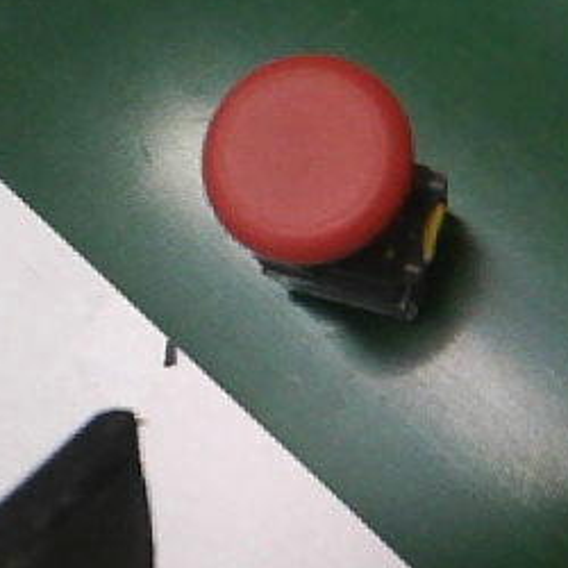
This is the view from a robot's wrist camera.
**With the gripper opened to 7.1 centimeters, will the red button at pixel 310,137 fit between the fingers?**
yes

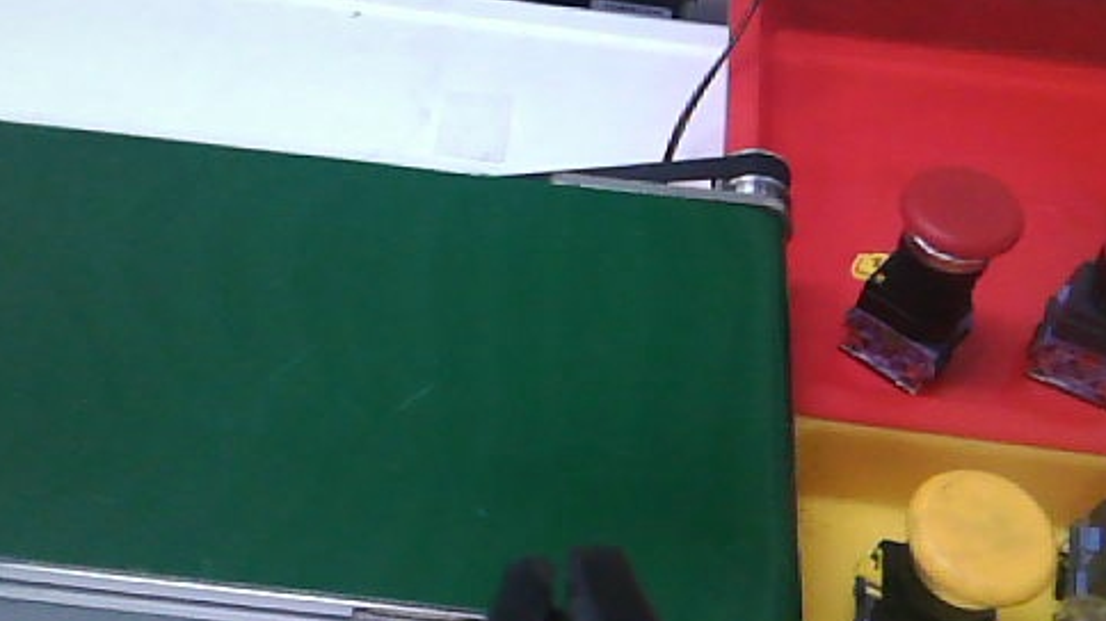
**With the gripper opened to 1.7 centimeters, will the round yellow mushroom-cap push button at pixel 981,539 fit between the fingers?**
no

